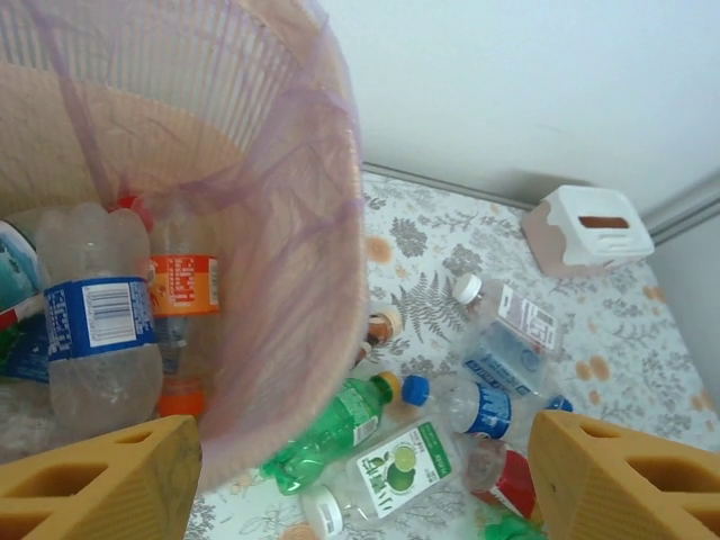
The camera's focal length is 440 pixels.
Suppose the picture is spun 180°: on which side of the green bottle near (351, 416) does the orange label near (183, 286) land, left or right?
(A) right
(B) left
A
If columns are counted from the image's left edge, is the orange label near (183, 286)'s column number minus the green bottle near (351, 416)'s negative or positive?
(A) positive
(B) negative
B
